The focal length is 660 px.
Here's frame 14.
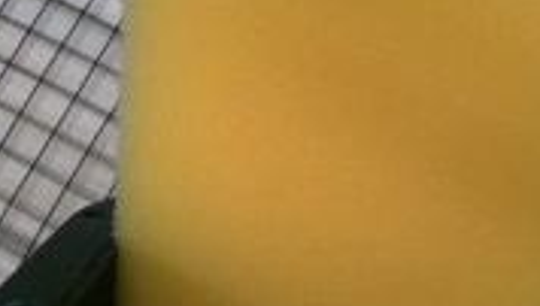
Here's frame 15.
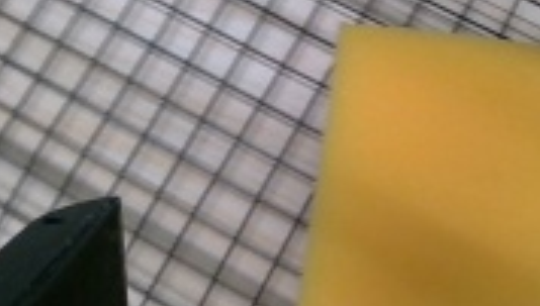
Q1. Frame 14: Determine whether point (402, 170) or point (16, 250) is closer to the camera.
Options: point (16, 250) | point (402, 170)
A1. point (402, 170)

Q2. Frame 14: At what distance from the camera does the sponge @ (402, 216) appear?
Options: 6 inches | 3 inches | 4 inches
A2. 3 inches

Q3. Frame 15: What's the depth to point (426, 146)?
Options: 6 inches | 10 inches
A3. 6 inches

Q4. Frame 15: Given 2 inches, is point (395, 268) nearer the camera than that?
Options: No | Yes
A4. No

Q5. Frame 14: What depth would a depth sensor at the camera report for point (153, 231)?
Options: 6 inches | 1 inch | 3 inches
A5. 3 inches

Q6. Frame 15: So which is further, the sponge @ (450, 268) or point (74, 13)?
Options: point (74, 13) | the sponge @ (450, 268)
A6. point (74, 13)

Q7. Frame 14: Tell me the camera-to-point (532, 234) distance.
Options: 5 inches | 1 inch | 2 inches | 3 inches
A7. 3 inches

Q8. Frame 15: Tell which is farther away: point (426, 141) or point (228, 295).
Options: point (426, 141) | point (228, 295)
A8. point (228, 295)

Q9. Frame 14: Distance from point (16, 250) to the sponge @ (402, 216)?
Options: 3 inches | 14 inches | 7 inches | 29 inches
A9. 7 inches

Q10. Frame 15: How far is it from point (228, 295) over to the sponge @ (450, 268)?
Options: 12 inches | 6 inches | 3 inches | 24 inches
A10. 3 inches

